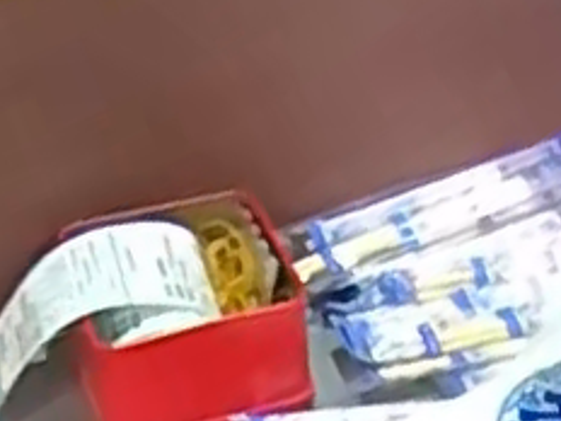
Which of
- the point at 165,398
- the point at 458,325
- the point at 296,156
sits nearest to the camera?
the point at 165,398

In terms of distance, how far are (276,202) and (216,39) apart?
124 millimetres

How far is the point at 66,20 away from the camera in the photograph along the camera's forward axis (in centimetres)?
59.1

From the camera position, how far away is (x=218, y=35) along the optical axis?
2.057ft

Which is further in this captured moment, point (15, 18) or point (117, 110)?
point (117, 110)

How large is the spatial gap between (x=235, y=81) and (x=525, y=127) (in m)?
0.168

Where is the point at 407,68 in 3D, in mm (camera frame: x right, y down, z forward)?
(65, -72, 685)

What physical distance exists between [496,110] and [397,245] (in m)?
0.099

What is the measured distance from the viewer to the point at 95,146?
67.0cm

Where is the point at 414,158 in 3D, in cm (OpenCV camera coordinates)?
(7.2, -2.8, 72.7)

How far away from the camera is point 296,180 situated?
2.365 ft

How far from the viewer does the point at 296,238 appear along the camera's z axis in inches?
26.78

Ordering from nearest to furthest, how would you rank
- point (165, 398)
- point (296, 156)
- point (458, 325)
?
point (165, 398) → point (458, 325) → point (296, 156)

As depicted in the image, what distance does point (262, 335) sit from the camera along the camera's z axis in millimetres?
592

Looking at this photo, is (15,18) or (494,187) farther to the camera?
(494,187)

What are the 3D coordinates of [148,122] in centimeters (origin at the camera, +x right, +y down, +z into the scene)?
(-6.4, -4.3, 66.5)

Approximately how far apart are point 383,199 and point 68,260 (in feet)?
0.548

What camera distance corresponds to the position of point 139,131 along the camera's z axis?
2.192ft

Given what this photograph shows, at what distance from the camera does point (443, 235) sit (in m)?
0.681

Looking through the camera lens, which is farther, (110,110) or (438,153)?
(438,153)

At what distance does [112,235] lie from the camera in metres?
0.618

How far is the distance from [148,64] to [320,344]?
15.8 centimetres

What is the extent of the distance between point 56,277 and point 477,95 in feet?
0.786
